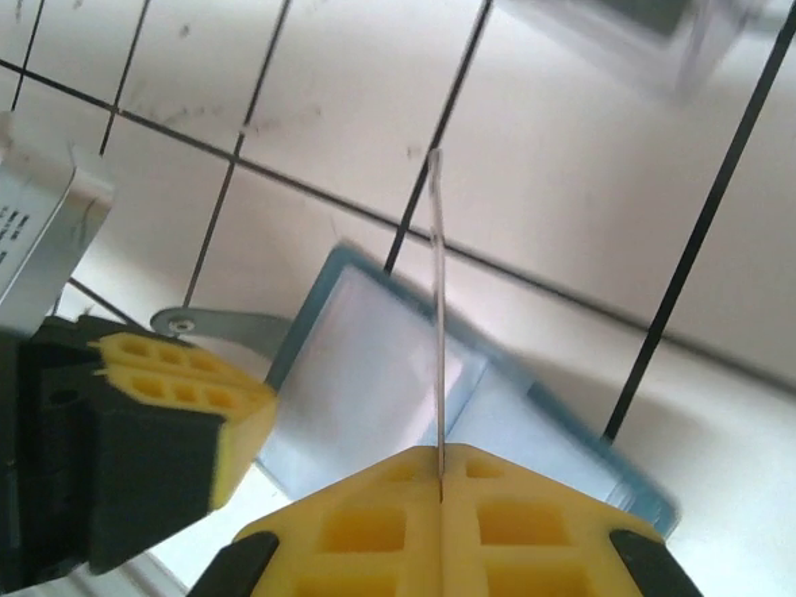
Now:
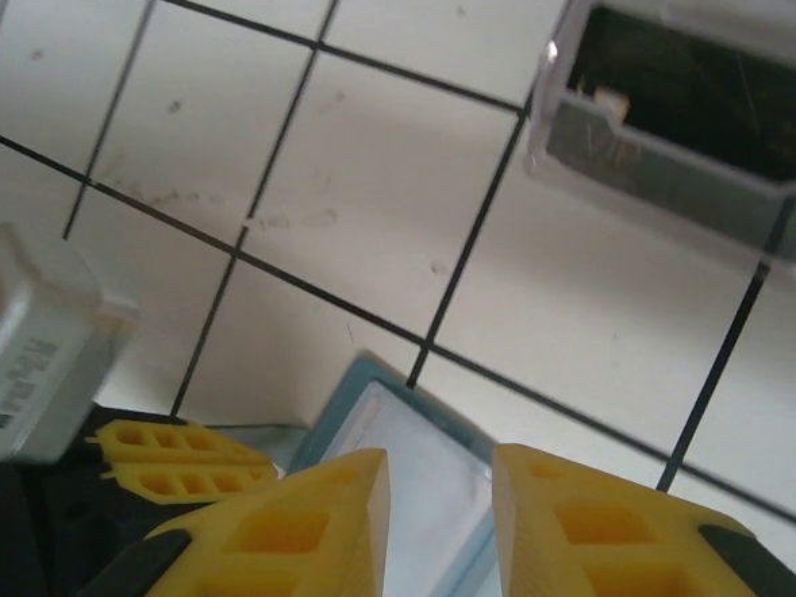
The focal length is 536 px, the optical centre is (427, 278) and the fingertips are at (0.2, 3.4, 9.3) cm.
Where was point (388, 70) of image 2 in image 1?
out of view
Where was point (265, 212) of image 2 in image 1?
[259, 117]
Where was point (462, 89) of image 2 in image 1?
out of view
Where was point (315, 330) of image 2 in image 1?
[301, 224]
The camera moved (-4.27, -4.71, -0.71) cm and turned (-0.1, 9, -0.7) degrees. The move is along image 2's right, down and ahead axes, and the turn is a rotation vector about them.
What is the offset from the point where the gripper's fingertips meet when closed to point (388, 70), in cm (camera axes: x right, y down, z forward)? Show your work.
Same point in image 1: out of view, so can't triangulate
Estimated depth ≈ 22.7 cm
Right of the camera = (x − centre x) × depth / focal length = (388 − 427) × 22.7 / 536 = -1.7 cm
Down from the camera = (y − centre y) × depth / focal length = (70 − 278) × 22.7 / 536 = -8.8 cm
Offset = (right, down, depth) − fingertips = (-1.7, -8.8, 22.7) − (0.2, 3.4, 9.3) = (-1.9, -12.2, 13.4) cm
Between the fingers? no
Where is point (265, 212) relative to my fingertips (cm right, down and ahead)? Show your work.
Same point in image 1: (259, 117)
Lens distortion: small
Corrected for the turn = (259, 117) rotated by (0.1, -9, 0.7) degrees = (163, 103)
Parallax in y = 103 − 212 = -109 px
Pixels from centre = 103 − 278 = -175 px
Depth = (focal length × move down − pixels from centre × move ahead) / parallax = (536 × (-4.71) − (-175) × (-0.71)) / (-109) = (-2524.56 − 124.25) / (-109) = -2648.81 / (-109) = 24.3 cm
Right of the camera = (x − centre x) × depth / focal length = (265 − 427) × 24.3 / 536 = -7.3 cm
Down from the camera = (y − centre y) × depth / focal length = (212 − 278) × 24.3 / 536 = -3.0 cm
Offset = (right, down, depth) − fingertips = (-7.3, -3.0, 24.3) − (0.2, 3.4, 9.3) = (-7.5, -6.4, 15.0) cm
Between the fingers? no
